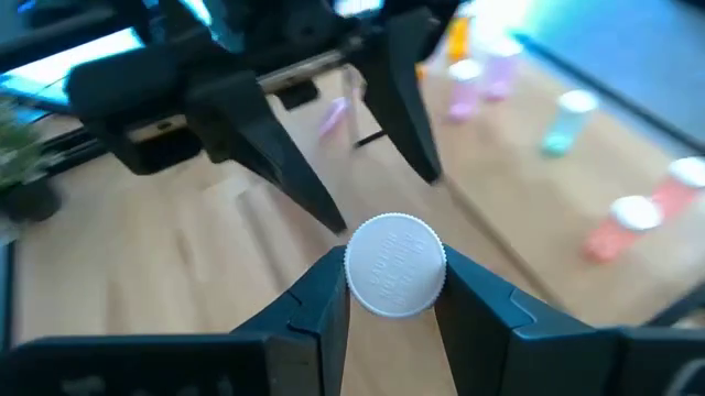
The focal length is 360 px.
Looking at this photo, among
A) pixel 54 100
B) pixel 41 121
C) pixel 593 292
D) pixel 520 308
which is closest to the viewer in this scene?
pixel 520 308

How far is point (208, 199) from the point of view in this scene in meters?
0.550

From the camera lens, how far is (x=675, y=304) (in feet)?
0.871

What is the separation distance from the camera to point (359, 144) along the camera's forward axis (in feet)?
1.921

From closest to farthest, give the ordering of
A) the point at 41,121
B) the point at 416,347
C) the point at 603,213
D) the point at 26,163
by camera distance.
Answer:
1. the point at 603,213
2. the point at 416,347
3. the point at 26,163
4. the point at 41,121

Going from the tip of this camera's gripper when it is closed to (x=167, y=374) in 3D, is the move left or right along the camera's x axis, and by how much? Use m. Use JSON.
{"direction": "left", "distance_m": 0.030}

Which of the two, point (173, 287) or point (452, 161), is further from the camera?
point (173, 287)

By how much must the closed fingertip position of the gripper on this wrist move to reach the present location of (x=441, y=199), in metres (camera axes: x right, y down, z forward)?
(0.107, -0.017, 0.405)

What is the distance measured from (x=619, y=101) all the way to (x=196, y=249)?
2043mm

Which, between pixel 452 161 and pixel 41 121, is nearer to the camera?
pixel 452 161

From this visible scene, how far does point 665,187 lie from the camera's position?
27.5cm

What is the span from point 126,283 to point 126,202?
144 mm

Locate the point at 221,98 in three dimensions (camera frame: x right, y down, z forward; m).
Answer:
(-0.055, -0.040, 0.143)

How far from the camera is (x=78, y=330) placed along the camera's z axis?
0.448 meters

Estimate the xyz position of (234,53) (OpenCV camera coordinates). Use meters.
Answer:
(-0.053, -0.062, 0.151)

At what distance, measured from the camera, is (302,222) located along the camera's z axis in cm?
51.1

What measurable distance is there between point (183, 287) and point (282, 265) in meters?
0.133

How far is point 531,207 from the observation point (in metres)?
0.325

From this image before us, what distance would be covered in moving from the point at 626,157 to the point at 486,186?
0.466 ft

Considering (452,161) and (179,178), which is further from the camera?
(179,178)

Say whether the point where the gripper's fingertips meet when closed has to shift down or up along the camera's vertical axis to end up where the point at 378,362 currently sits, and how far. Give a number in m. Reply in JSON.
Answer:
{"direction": "down", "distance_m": 0.165}

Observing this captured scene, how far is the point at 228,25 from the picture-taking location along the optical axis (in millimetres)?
149

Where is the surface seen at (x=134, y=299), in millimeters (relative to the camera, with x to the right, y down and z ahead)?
(-295, 133, 465)

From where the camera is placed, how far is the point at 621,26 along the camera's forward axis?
2.081 metres

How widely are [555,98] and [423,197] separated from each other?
20.7cm

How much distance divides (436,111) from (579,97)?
0.142 metres

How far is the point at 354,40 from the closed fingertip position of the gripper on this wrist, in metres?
0.112
